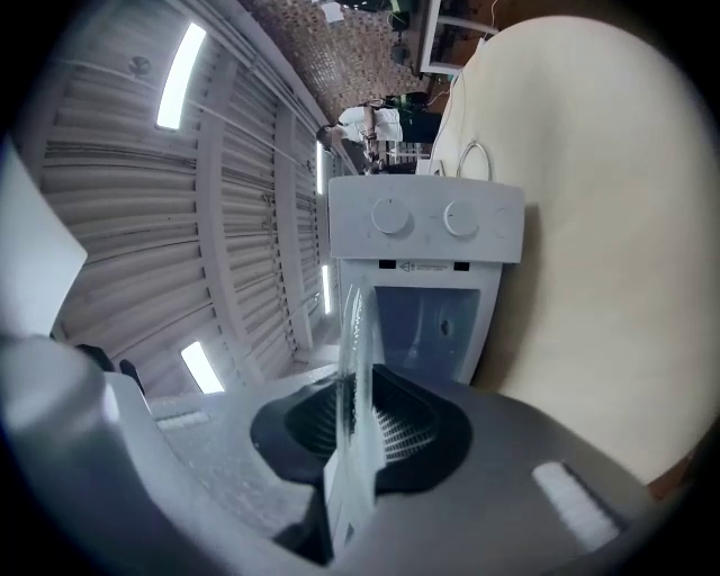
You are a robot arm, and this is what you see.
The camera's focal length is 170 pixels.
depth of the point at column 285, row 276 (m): 3.02
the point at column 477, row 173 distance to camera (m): 0.27
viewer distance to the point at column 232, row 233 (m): 1.84
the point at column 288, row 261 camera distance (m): 2.92
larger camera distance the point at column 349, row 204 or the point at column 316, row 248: point at column 316, row 248
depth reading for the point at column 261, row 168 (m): 2.16
